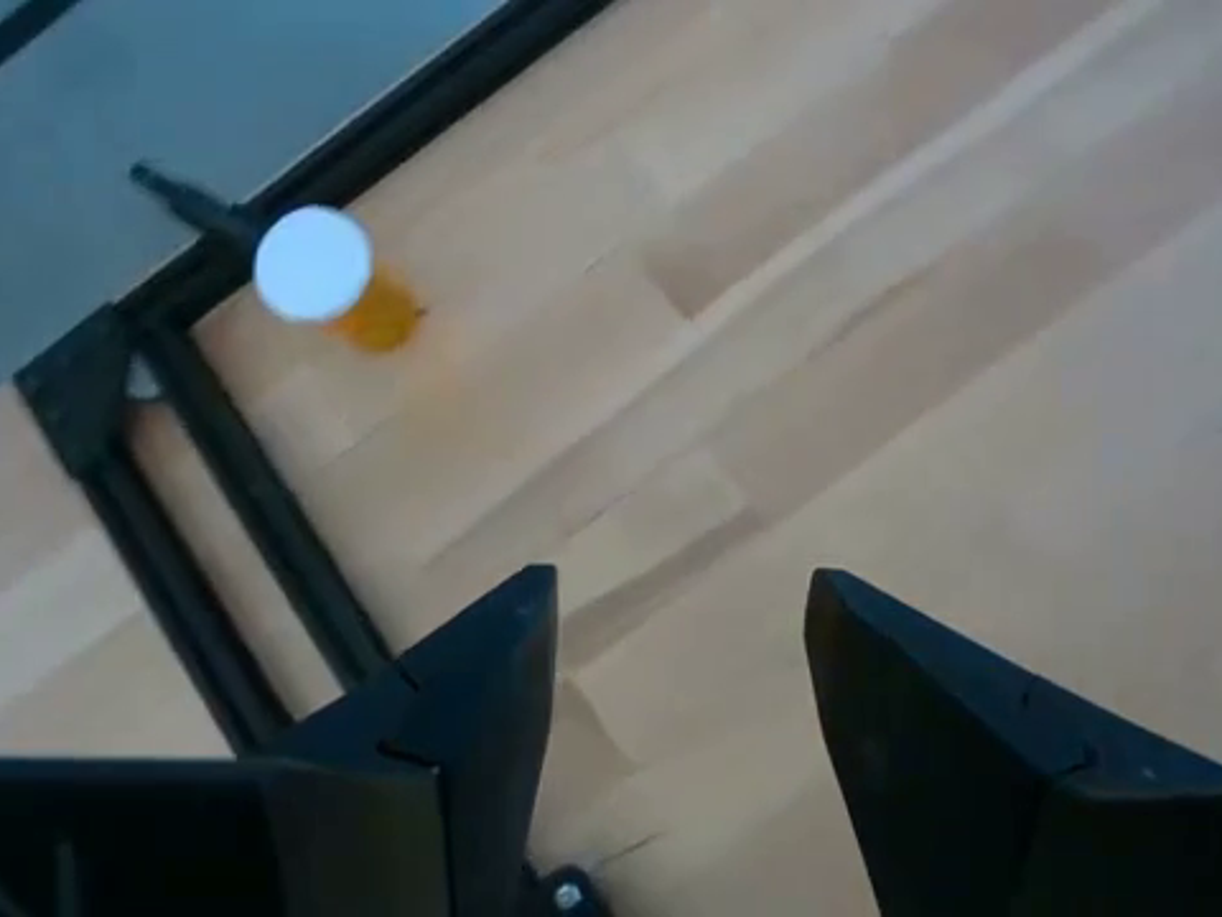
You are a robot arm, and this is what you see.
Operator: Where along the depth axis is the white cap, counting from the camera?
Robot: about 12.7 in
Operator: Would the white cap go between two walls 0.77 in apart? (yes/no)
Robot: no
